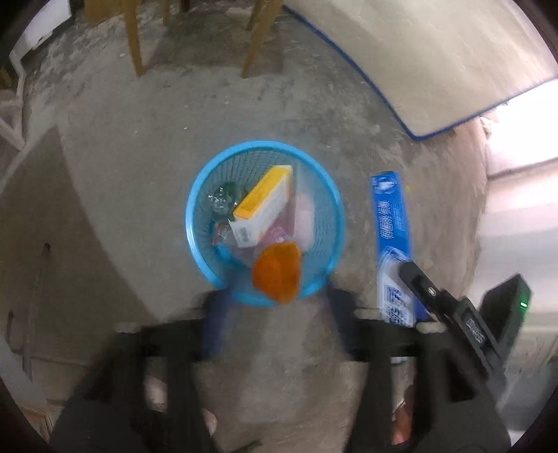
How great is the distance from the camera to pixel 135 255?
411mm

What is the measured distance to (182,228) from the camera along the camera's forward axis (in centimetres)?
46.0

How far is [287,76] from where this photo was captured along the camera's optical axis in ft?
2.034

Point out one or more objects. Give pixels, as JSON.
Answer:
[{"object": "yellow-and-white carton", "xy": [262, 206]}, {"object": "box", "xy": [392, 223]}, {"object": "crumpled clear wrapper", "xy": [221, 200]}, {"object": "blue mesh basket", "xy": [195, 223]}]

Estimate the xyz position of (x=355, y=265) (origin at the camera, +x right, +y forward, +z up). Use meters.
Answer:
(0.231, 0.617, -0.133)

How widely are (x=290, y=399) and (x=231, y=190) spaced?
24.75 inches

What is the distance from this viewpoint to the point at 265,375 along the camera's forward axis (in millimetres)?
480

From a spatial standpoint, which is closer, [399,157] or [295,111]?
[295,111]

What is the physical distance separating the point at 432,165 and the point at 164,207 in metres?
1.173

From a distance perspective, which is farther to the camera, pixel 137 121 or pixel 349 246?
pixel 349 246

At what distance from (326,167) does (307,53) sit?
1.734 ft

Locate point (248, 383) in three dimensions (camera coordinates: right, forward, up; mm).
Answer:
(-88, 460, -443)

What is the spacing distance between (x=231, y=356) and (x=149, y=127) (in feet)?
2.073

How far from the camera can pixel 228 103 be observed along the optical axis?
1.751 feet

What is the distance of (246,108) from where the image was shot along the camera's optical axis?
55.1cm

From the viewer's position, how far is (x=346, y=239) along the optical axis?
2.017ft

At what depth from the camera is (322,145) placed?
626 millimetres
